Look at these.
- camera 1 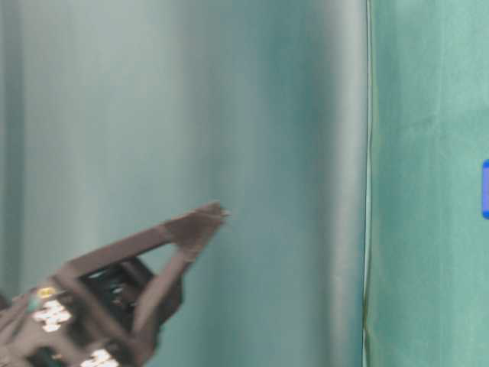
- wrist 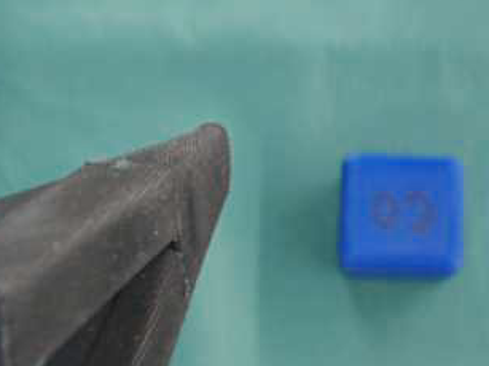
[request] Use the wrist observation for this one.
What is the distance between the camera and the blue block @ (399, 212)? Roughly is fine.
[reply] Estimated at 13 inches.
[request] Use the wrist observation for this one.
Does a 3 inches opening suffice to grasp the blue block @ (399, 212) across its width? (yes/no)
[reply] yes
